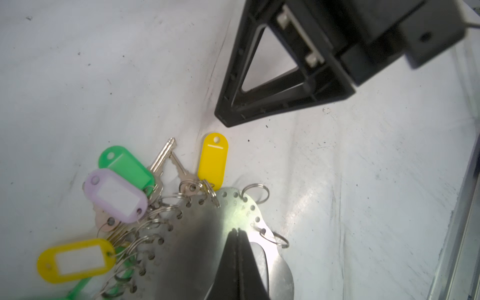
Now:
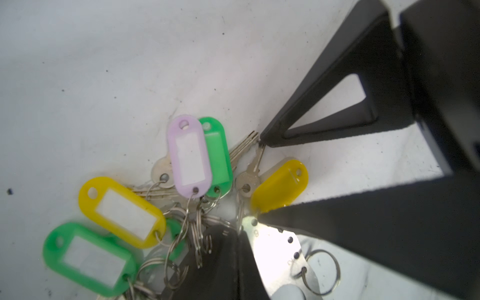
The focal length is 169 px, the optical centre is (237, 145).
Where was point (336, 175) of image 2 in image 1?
[238, 179]
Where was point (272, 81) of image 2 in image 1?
[165, 120]
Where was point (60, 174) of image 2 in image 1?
out of view
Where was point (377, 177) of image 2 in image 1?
[275, 168]
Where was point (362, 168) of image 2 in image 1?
[260, 165]
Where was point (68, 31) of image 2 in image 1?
out of view
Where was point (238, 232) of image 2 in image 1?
moved
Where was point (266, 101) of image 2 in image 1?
[162, 138]
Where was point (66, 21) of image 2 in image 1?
out of view
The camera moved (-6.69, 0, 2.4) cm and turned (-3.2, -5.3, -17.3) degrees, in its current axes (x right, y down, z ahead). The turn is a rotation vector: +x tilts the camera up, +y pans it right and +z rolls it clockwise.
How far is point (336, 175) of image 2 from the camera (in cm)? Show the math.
Match in image 1: (238, 179)
Lens distortion: small
With the camera's turn undone = (238, 179) rotated by (3.2, 5.3, 17.3) degrees = (245, 171)
Disparity in x = 245 − 336 = -91 px
Pixels from centre = 245 − 237 = 8 px
Depth = (focal length × move right − pixels from centre × move ahead) / disparity = (169 × (-6.69) − 8 × 2.4) / (-91) = (-1130.61 − 19.2) / (-91) = -1149.81 / (-91) = 12.6 cm
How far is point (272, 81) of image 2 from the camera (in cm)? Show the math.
Match in image 1: (165, 120)
Lens distortion: small
With the camera's turn undone = (165, 120) rotated by (3.2, 5.3, 17.3) degrees = (194, 94)
Disparity in x = 194 − 272 = -78 px
Pixels from centre = 194 − 237 = -43 px
Depth = (focal length × move right − pixels from centre × move ahead) / disparity = (169 × (-6.69) − (-43) × 2.4) / (-78) = (-1130.61 − (-103.2)) / (-78) = -1027.41 / (-78) = 13.2 cm
